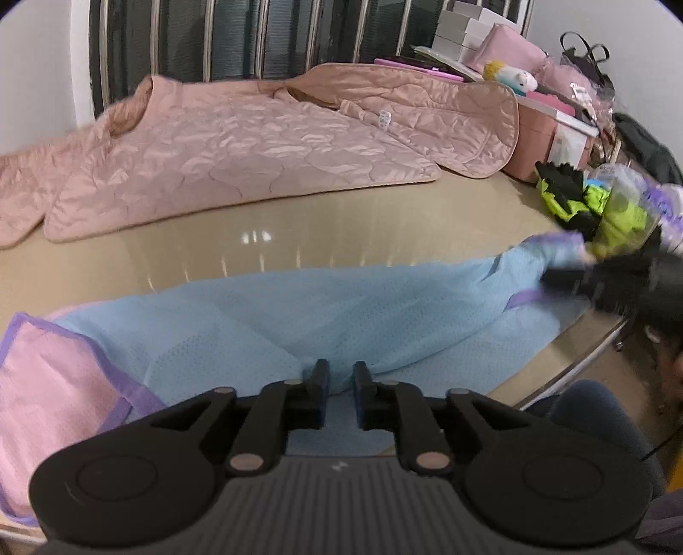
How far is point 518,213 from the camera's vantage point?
378mm

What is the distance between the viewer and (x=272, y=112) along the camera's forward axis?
0.549 metres

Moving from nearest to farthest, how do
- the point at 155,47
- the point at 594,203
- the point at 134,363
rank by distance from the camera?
1. the point at 134,363
2. the point at 594,203
3. the point at 155,47

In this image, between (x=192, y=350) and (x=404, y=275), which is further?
(x=404, y=275)

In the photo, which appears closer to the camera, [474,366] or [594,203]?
[474,366]

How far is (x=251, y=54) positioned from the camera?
62.5 cm

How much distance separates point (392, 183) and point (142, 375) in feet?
1.081

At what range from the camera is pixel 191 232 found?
258 mm

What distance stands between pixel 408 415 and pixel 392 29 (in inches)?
39.44

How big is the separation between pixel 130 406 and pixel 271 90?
773mm

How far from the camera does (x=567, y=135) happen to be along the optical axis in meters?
0.388

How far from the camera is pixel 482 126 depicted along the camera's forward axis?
488 mm

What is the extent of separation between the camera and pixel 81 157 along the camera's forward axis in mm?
302

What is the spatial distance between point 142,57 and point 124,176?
0.530 meters

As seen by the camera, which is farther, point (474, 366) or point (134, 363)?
point (474, 366)

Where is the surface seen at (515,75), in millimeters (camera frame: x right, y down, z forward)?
(343, -426, 451)

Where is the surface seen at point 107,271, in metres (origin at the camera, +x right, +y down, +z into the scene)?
(-0.193, -0.016, 0.211)

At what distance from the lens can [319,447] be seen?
0.143 m

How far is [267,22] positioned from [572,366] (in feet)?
2.903

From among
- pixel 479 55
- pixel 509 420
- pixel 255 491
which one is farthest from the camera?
pixel 479 55

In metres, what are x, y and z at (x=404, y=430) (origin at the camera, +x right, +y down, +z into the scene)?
(0.015, 0.034, 0.071)

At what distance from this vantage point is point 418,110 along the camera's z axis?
58.5cm

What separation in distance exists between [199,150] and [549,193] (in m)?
0.496
